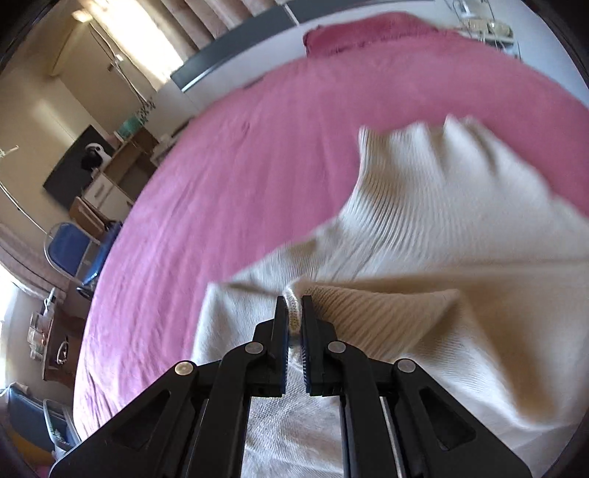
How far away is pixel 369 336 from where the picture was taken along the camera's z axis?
4.96 inches

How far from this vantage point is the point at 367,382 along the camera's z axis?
0.198ft

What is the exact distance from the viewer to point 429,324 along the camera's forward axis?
0.431 ft

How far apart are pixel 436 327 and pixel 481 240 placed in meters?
0.096

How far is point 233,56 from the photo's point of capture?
105.3 centimetres

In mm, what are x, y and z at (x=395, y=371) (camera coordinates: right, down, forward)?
(36, 43, 66)

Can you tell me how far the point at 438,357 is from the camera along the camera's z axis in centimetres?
13.5

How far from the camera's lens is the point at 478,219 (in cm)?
16.2

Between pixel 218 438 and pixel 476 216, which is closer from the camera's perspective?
pixel 218 438

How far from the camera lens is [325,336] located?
90mm

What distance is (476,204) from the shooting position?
16.7cm

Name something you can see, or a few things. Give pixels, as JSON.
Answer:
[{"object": "pink pillow", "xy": [353, 33]}, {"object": "grey headboard", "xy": [233, 51]}, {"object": "collar", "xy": [441, 146]}, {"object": "blue chair", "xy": [70, 253]}]

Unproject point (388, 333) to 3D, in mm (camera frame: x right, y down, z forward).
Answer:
(60, 53, 127)

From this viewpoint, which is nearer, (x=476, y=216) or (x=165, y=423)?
(x=165, y=423)

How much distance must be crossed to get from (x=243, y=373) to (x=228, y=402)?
0.53 inches

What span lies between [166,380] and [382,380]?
75mm

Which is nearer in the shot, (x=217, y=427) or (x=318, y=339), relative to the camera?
(x=217, y=427)
